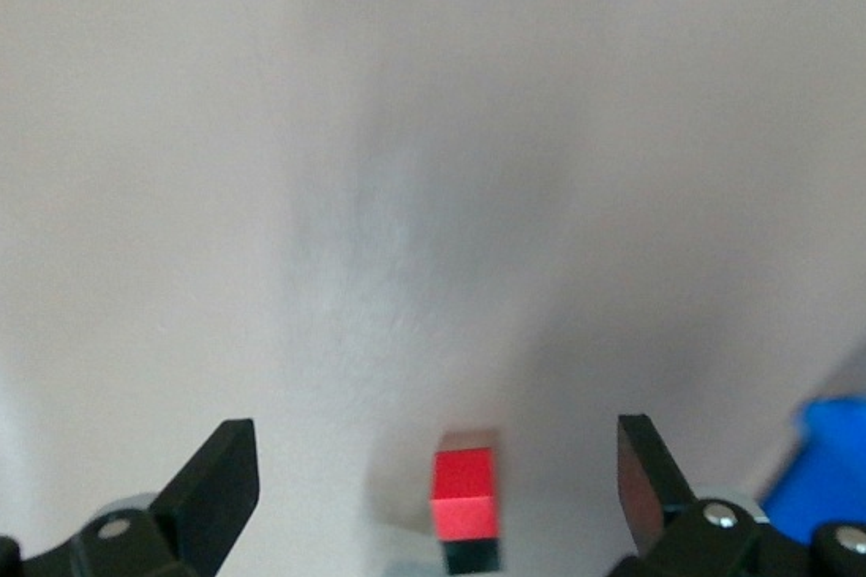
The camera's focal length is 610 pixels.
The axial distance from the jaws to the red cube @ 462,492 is 18 cm.
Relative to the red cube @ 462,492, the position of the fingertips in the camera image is higher.
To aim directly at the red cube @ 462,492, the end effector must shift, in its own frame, down.
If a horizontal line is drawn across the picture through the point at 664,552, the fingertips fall above it.
